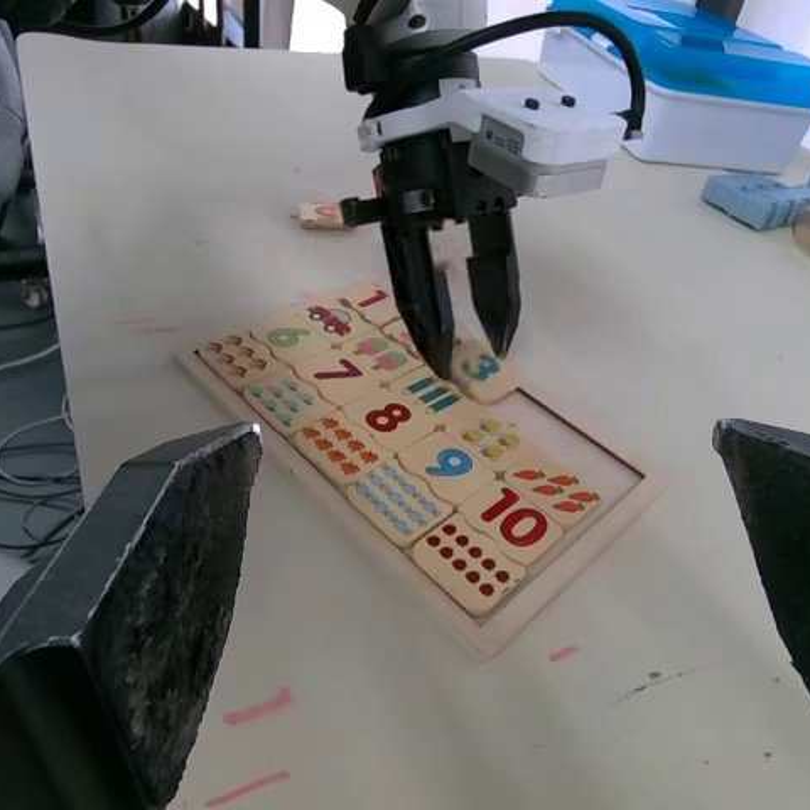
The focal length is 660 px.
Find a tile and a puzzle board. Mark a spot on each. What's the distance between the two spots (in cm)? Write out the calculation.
Tile: at (456, 556), depth: about 24.3 cm
Puzzle board: at (483, 505), depth: about 26.3 cm
Gap in the image plane: about 2.0 cm
Depth gap = 26.3 - 24.3 = 2.0 cm
Total distance = sqrt(gap in the image plane^2 + depth gap^2) = sqrt(2.0^2 + 2.0^2) = 2.8 cm
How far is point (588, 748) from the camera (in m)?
0.199
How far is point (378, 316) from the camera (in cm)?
35.0
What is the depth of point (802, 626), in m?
0.080
